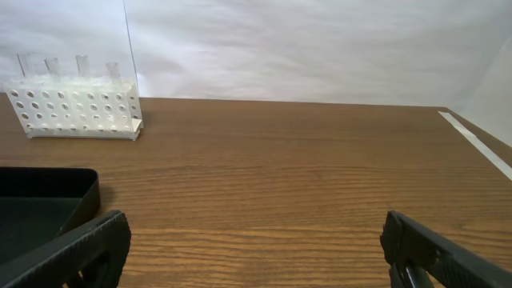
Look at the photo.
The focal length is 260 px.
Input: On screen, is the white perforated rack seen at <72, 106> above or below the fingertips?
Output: In the picture, the white perforated rack seen at <72, 106> is above the fingertips.
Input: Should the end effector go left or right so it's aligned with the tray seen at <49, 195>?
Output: Left.
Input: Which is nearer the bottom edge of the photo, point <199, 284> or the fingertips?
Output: Point <199, 284> is closer to the bottom edge than the fingertips.
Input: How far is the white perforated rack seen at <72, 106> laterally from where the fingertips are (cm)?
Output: Around 30.8cm to the left.
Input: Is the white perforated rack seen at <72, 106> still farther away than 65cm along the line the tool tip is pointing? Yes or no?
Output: no
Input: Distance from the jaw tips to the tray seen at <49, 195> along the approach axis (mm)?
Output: 148mm along the approach axis.
